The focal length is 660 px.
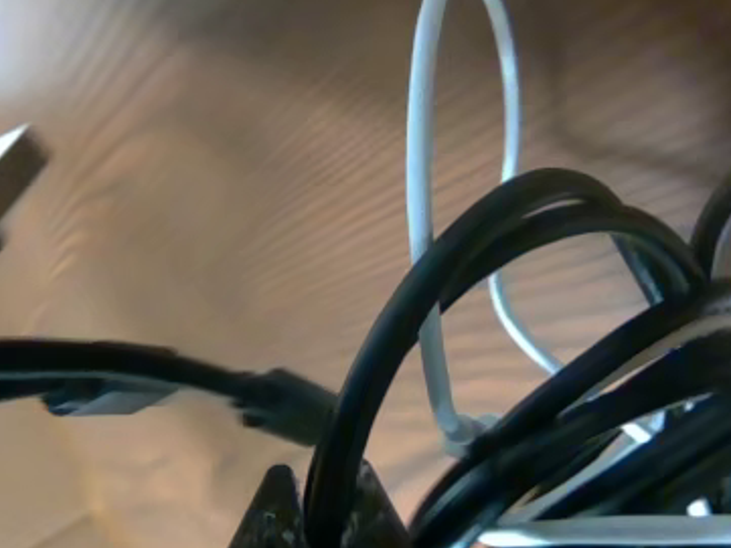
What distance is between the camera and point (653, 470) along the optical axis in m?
0.10

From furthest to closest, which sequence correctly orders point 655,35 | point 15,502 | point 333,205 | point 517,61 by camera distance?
1. point 15,502
2. point 333,205
3. point 517,61
4. point 655,35

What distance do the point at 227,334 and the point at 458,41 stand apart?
0.22 meters

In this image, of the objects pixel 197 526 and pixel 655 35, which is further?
pixel 197 526

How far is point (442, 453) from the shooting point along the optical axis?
0.26 metres

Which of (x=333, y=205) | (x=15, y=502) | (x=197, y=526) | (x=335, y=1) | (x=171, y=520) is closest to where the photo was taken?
(x=335, y=1)

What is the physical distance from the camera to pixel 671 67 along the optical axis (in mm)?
144

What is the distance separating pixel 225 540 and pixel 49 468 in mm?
487

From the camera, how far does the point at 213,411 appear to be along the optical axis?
418 mm

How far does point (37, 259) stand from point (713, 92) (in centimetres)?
60.3

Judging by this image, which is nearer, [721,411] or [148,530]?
[721,411]

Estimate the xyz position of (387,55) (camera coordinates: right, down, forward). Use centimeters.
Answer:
(0.6, -6.5, 19.8)

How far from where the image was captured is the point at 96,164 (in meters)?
0.40

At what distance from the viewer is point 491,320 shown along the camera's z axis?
8.24 inches

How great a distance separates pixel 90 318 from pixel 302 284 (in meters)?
0.34

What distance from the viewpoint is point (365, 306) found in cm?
25.5

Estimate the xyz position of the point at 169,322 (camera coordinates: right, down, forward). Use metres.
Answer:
(-0.127, 0.031, 0.414)

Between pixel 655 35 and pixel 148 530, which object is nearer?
pixel 655 35

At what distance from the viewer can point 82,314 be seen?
1.850ft

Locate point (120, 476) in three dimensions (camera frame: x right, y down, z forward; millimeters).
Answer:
(-275, 227, 707)

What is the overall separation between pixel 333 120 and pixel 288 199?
48 millimetres

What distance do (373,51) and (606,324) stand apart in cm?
10.4

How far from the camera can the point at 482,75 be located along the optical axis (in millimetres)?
177
